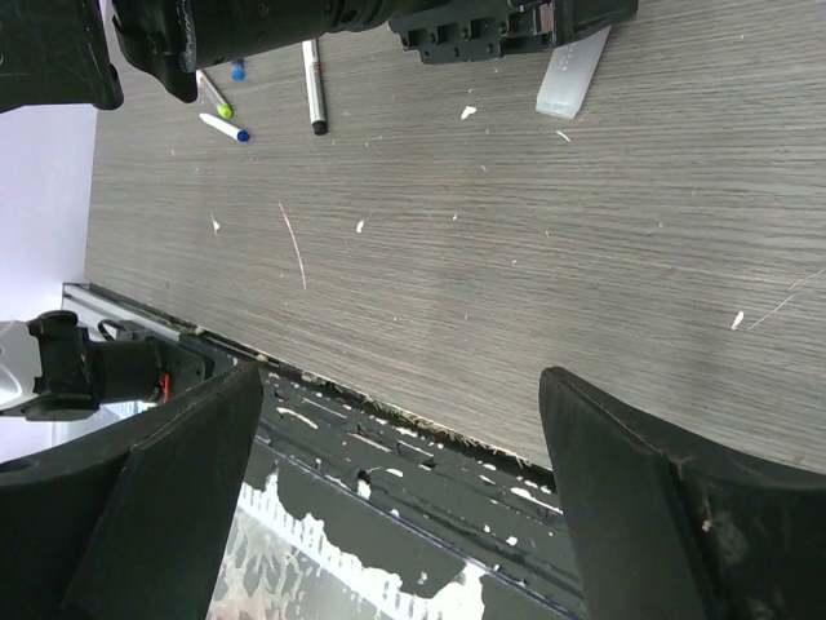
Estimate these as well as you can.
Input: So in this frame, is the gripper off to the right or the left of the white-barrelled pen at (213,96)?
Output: right
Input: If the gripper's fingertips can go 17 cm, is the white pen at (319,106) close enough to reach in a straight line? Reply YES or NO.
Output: NO
